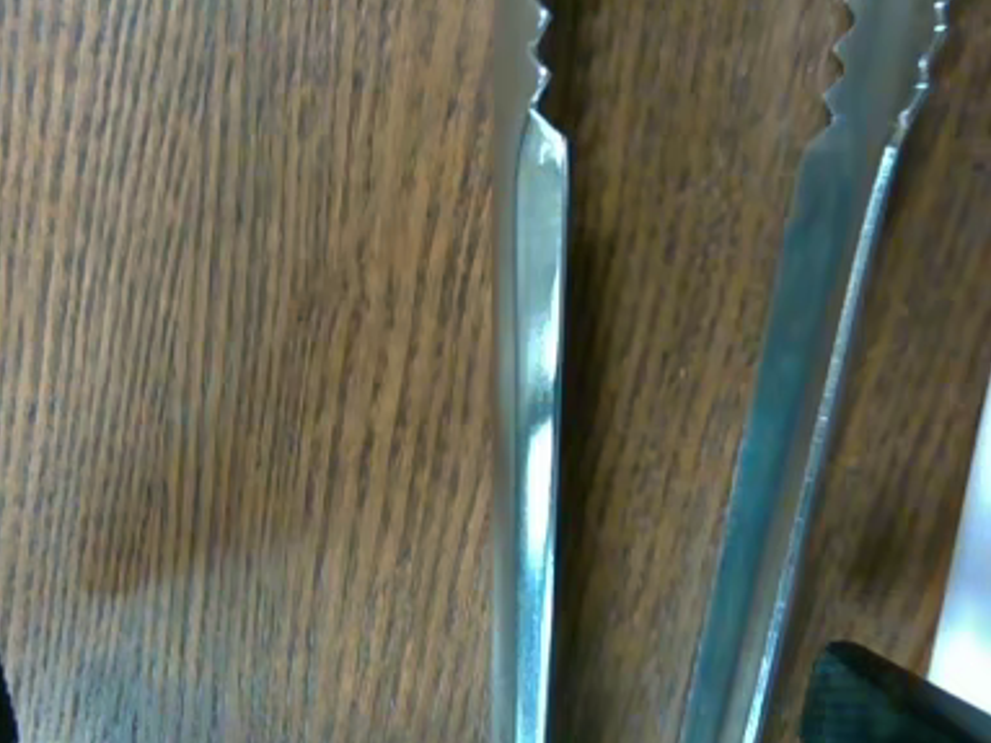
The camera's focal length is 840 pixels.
Q1. how far left-right is the thin metal utensil at (529, 146) relative to the hand
Roughly is fine.
A1. Right by 14mm.

Q2. How far away along the pointing direction is the thin metal utensil at (529, 146) from the gripper fingertips?
a) 45mm
b) 25mm
A2. b

